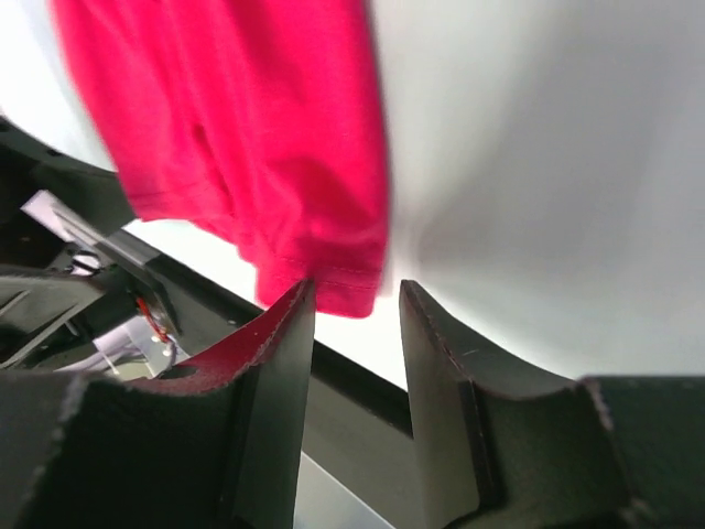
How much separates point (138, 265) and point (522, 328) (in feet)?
0.963

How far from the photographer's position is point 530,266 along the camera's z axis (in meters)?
0.133

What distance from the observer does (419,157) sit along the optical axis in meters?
0.143

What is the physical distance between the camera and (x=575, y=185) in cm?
11.2

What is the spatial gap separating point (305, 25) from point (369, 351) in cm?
14.6

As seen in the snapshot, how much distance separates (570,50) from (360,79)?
0.064 m

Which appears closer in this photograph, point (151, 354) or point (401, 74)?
point (401, 74)

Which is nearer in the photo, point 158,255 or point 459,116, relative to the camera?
point 459,116

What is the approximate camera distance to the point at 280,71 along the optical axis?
151mm

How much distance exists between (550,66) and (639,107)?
23mm

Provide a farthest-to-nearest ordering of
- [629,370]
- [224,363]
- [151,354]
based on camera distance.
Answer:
[151,354]
[629,370]
[224,363]

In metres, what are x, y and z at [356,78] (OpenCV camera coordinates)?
(0.005, -0.063, 0.138)

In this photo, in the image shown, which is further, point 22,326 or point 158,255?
point 158,255

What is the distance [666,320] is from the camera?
0.365 feet

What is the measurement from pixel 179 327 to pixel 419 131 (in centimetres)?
29.6

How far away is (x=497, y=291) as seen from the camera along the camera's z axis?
0.146 metres

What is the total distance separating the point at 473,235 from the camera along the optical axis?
0.467ft

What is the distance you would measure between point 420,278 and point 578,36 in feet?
0.313

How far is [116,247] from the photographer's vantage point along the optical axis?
33.0cm

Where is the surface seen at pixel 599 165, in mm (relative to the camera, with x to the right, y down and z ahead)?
(67, -27, 106)

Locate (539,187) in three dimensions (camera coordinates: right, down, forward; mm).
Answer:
(57, -24, 119)

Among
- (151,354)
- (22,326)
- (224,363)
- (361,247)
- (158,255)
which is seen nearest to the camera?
(224,363)

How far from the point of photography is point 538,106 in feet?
0.361
